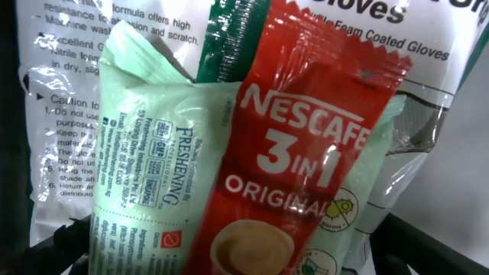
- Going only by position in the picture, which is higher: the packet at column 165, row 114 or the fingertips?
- the packet at column 165, row 114
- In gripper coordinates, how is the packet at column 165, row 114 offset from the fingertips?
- 0.7 in left / 2.0 in up / 0.6 in back
